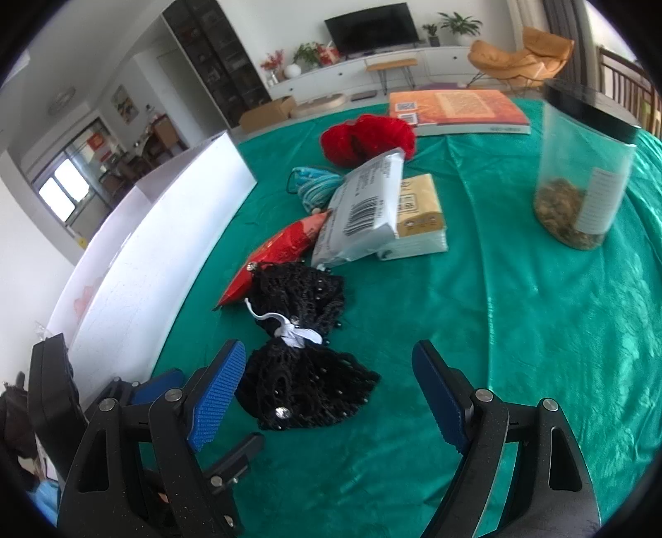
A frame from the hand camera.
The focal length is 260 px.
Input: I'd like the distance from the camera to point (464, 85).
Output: That's 1.511 m.
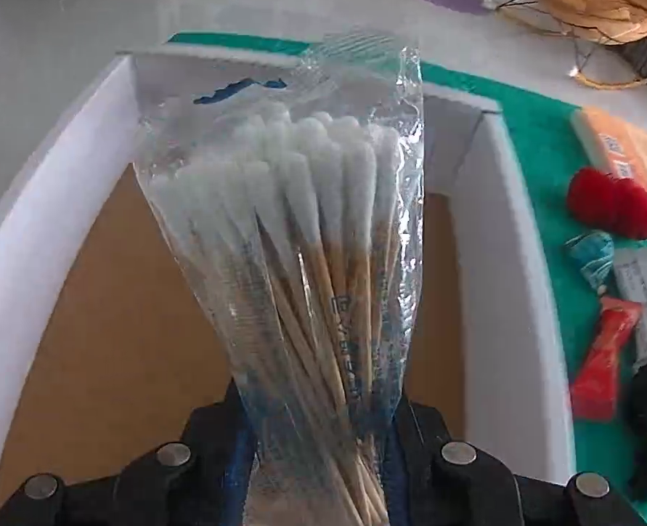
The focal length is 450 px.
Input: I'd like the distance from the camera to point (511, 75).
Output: That's 1.712 m.
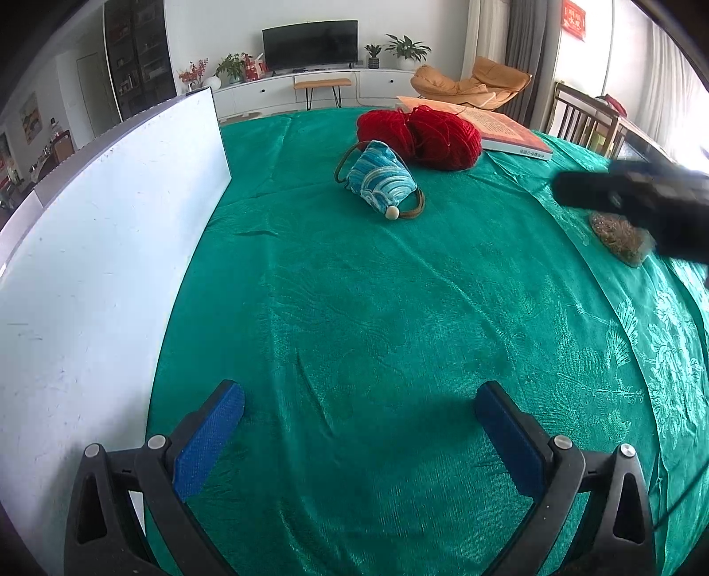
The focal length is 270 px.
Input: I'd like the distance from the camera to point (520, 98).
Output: That's 1.594 m.
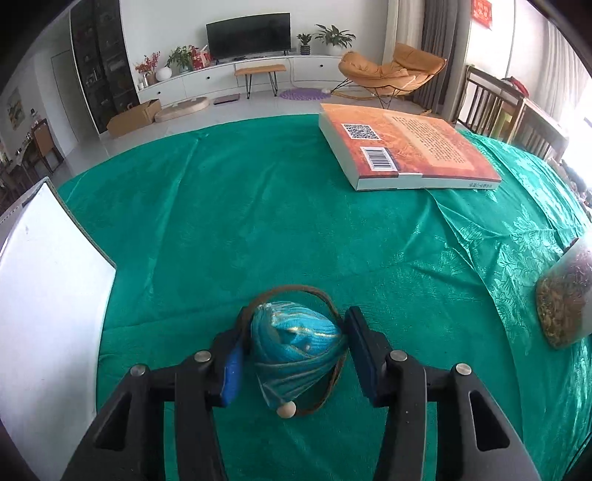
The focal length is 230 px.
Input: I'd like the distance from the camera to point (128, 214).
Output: That's 0.182 m.
